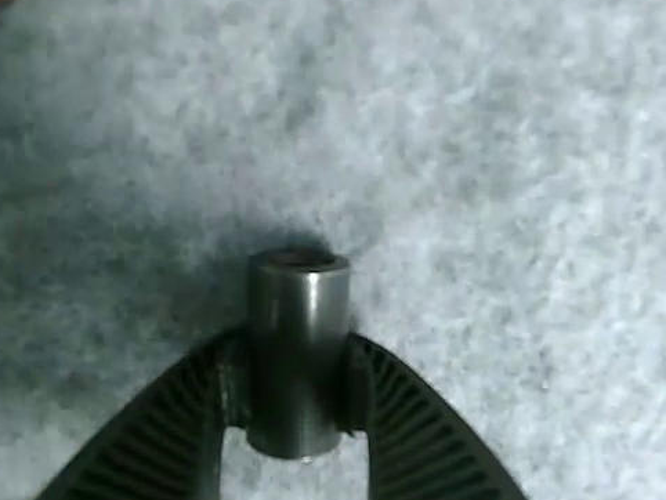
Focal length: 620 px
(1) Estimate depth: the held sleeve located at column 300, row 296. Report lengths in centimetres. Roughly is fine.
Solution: 10 centimetres.
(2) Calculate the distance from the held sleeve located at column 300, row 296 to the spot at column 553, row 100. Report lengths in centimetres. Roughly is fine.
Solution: 6 centimetres.
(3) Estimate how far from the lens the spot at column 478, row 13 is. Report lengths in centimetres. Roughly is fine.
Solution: 11 centimetres.
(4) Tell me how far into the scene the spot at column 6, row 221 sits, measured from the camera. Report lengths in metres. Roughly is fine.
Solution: 0.11 metres.
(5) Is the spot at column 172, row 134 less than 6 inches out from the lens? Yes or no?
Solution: Yes.
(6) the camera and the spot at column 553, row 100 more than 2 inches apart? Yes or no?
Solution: Yes.
